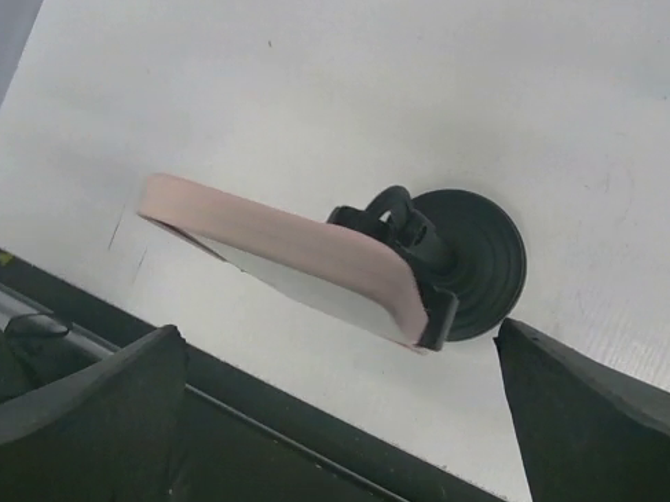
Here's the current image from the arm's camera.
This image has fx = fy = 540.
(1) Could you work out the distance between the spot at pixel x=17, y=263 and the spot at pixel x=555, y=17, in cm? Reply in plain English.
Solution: The distance of the spot at pixel x=17, y=263 from the spot at pixel x=555, y=17 is about 53.8 centimetres.
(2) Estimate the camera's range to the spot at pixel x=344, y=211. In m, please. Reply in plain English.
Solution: The spot at pixel x=344, y=211 lies at roughly 0.218 metres from the camera.
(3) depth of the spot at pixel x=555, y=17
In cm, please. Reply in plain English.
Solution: The distance between the lens and the spot at pixel x=555, y=17 is 39.9 centimetres.
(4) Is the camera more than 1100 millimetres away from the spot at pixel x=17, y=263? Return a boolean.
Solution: False
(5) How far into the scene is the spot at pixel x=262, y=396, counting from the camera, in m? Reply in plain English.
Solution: Seen from the camera, the spot at pixel x=262, y=396 lies at a depth of 0.428 metres.
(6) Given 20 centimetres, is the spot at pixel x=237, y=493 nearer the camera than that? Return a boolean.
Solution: False
